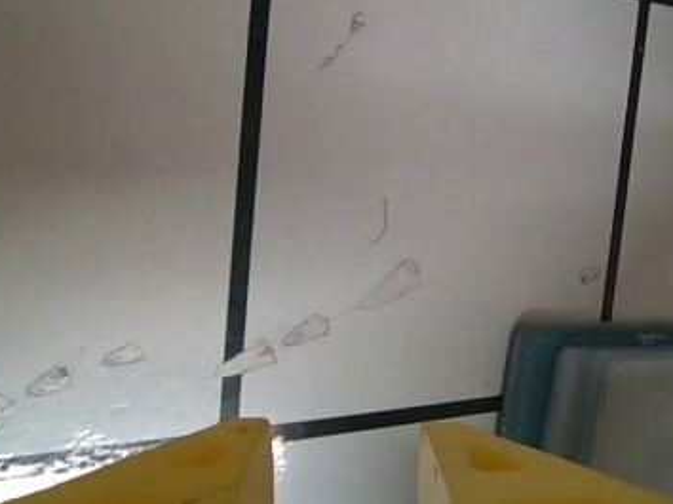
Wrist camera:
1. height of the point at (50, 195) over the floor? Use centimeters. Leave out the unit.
0.0
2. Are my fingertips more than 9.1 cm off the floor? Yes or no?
No.
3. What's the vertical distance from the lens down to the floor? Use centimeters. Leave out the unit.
13.1
